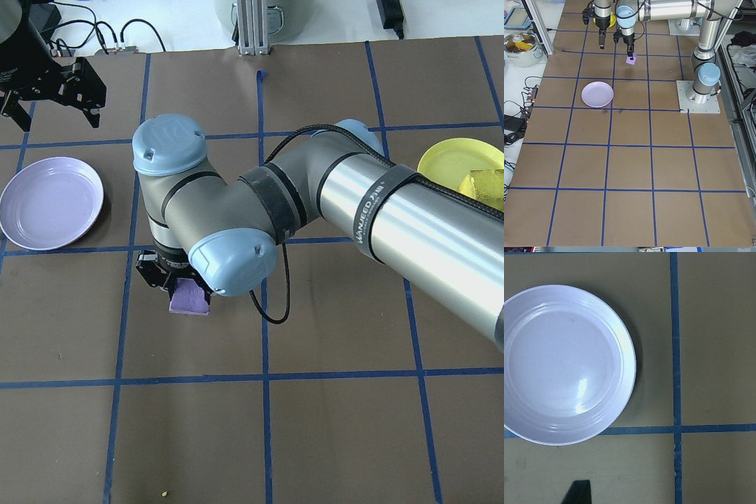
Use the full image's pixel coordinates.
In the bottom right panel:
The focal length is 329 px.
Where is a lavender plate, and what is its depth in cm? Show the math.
Position in the image: (555, 364)
Endpoints: (555, 284), (555, 445)
Apparent size = 445 − 284 = 161 px
Physical size ≈ 19.9 cm
Distance = focal length × physical size / apparent size = 329 × 19.9 / 161 = 40.7 cm
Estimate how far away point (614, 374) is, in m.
0.432
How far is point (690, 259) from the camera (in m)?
0.429
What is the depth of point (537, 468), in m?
0.440
